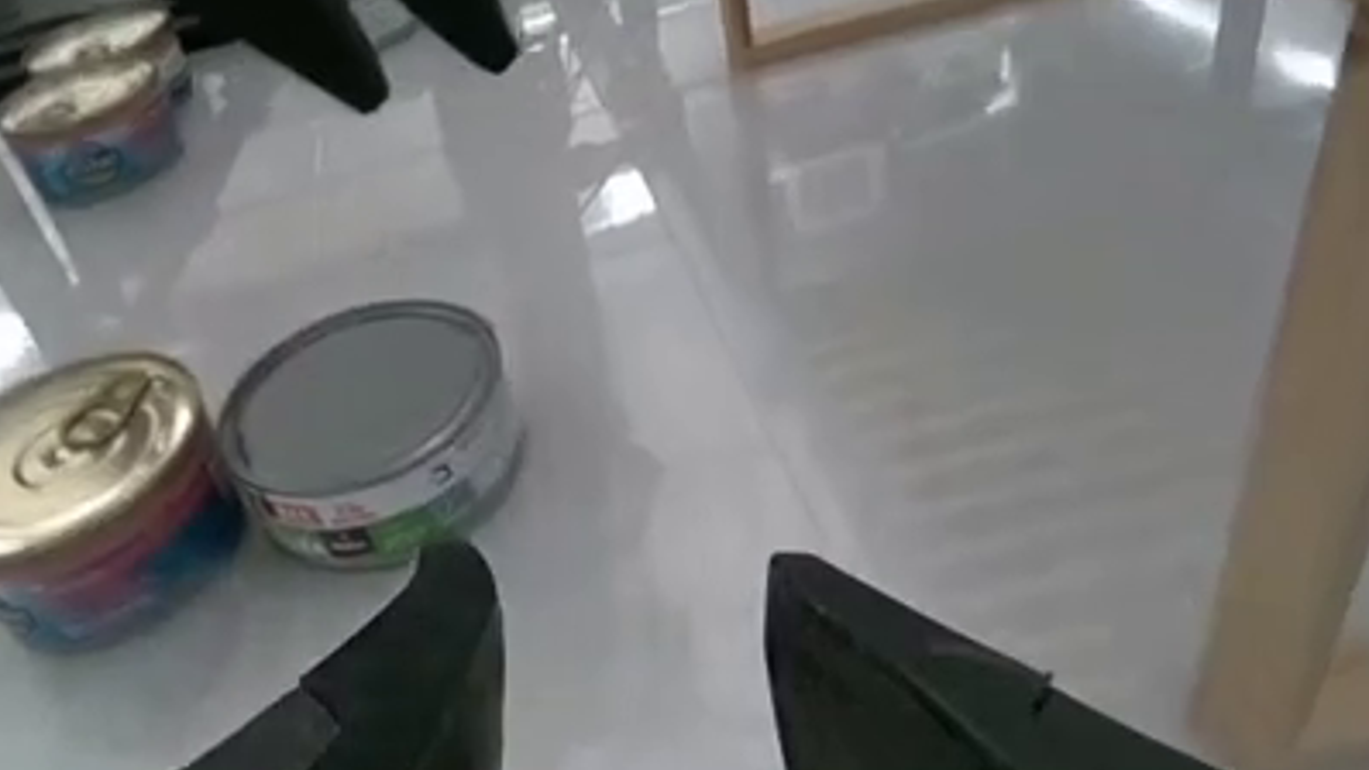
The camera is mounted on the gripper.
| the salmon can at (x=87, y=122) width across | 3 inches |
